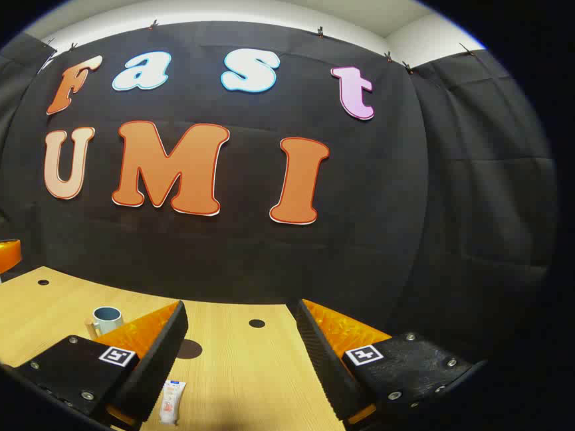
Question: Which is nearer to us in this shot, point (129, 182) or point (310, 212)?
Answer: Between point (129, 182) and point (310, 212), the one that comes first in depth is point (129, 182).

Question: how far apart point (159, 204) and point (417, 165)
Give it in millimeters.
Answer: Point (417, 165) lies at a distance from point (159, 204) of about 1098 mm.

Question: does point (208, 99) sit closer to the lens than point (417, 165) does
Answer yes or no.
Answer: yes

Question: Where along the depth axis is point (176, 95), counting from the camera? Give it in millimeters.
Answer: The photo places point (176, 95) at a depth of 536 mm.

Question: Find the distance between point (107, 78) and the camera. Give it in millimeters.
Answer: Relative to the camera, point (107, 78) sits at a depth of 412 mm.

